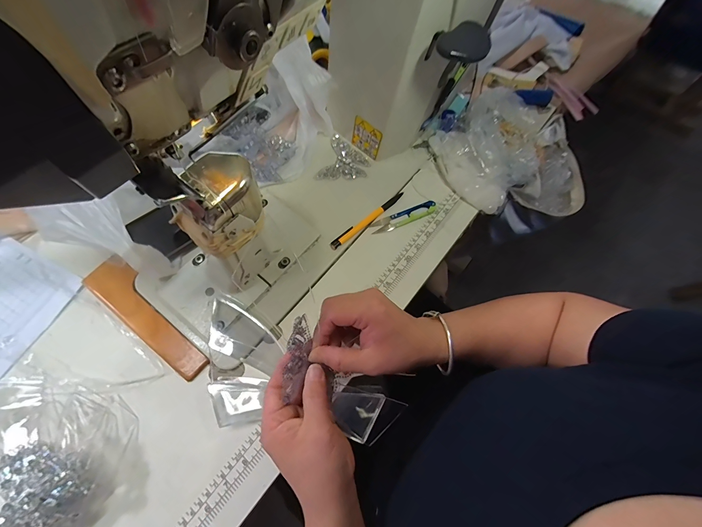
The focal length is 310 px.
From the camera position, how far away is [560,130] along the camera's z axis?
556 millimetres

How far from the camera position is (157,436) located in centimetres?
34.5

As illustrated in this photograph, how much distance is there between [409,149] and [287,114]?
7.89 inches

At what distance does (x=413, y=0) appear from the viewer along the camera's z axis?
290mm

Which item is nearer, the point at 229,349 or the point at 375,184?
the point at 229,349

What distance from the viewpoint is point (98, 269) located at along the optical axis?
39.5 cm

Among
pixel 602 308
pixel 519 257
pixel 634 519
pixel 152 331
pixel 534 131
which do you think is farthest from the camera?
pixel 519 257

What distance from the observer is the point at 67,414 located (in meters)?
0.354

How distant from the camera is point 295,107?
0.491 m

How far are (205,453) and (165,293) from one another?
0.620ft

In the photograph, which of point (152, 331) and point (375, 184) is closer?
point (152, 331)

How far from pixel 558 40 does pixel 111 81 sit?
2.712 feet

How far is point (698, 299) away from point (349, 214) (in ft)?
4.547

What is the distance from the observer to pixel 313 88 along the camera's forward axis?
395 mm

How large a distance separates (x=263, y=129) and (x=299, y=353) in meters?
0.340

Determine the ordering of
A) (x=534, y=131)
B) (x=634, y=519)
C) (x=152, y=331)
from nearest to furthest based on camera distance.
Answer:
(x=634, y=519) → (x=152, y=331) → (x=534, y=131)

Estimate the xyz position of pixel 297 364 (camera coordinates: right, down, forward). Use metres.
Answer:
(-0.049, 0.091, 0.282)

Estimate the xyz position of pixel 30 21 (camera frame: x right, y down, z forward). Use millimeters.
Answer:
(-94, -71, 91)

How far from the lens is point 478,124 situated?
422mm

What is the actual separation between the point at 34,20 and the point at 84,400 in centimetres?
41.0

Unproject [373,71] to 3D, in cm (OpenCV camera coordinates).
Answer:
(2.8, -23.1, 37.7)

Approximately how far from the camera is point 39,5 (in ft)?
0.301

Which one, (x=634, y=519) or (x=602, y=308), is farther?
(x=602, y=308)
